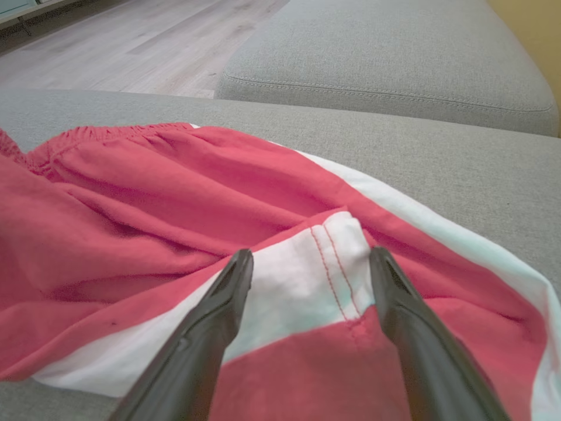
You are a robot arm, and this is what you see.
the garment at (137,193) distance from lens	156 mm
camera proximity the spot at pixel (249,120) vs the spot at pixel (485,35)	the spot at pixel (249,120)
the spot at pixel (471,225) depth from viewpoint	175 mm
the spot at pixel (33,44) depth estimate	1820 mm
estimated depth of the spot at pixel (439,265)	119 mm
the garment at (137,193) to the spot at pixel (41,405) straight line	105 mm
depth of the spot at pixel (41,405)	126 mm
